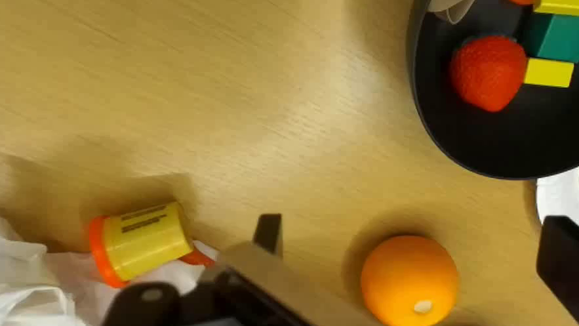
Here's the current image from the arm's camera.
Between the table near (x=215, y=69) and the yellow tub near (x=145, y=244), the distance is 13 centimeters.
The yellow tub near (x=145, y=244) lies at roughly 33 centimeters from the camera.
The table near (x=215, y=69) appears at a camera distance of 32 centimeters.
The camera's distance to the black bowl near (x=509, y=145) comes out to 32 centimeters.
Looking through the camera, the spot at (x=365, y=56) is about 32 centimeters away.
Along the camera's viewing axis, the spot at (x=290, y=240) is 39 centimeters out.
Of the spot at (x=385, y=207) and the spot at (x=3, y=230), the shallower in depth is the spot at (x=3, y=230).
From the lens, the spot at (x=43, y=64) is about 31 centimeters away.
